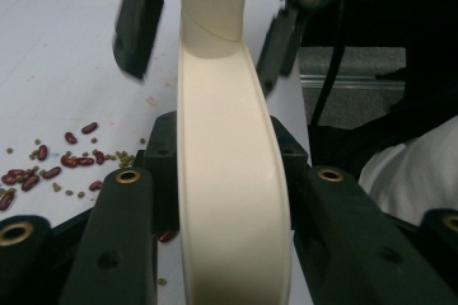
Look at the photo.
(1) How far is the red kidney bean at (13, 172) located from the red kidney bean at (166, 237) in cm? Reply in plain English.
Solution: Looks like 15.5 cm.
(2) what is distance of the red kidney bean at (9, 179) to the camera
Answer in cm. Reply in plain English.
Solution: That's 23.9 cm.
